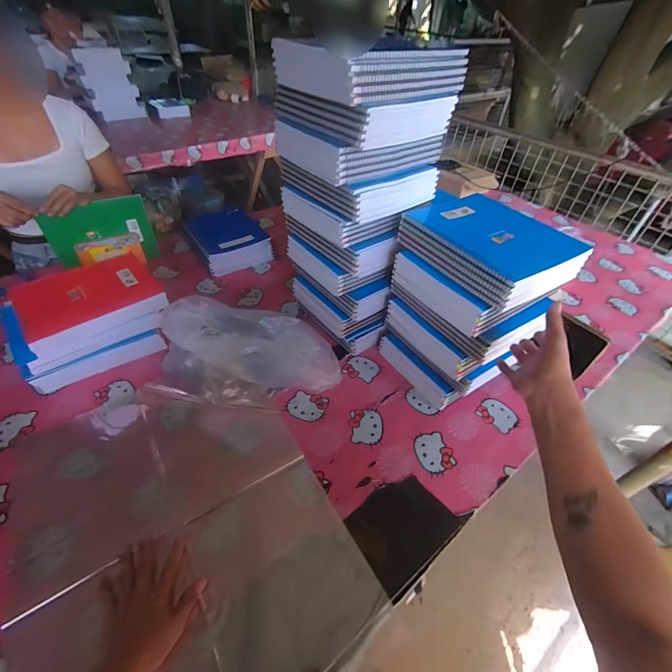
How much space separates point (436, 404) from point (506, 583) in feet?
3.390

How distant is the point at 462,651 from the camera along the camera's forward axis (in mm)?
1196

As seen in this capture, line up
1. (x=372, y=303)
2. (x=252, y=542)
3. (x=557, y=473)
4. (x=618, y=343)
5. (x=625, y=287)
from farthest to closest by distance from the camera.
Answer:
(x=625, y=287), (x=618, y=343), (x=372, y=303), (x=252, y=542), (x=557, y=473)

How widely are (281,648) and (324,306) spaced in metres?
0.616

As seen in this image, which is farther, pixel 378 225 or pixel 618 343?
pixel 618 343

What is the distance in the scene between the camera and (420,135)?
610 mm

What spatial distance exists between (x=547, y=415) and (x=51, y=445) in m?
0.841

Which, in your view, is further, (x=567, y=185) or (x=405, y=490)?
(x=567, y=185)

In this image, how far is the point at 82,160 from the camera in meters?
1.046

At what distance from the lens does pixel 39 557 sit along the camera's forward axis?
20.80 inches

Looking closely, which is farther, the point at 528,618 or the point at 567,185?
the point at 567,185

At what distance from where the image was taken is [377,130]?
0.536m

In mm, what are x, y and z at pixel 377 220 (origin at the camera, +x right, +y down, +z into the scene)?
(78, -214, 641)

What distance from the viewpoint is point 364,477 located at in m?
0.637

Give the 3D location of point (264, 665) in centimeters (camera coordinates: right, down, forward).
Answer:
(-10.2, 47.2, 49.5)

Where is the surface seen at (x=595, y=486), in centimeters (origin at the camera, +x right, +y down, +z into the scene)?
(25.6, 14.9, 34.1)

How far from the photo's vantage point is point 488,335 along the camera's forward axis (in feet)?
1.917

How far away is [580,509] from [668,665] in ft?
0.369

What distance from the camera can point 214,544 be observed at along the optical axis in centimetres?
54.4

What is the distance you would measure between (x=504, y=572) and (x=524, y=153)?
179.8 centimetres

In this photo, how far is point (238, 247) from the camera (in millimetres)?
1072

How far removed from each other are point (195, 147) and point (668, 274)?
2359 millimetres

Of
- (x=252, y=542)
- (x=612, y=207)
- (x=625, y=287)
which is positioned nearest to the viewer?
(x=252, y=542)
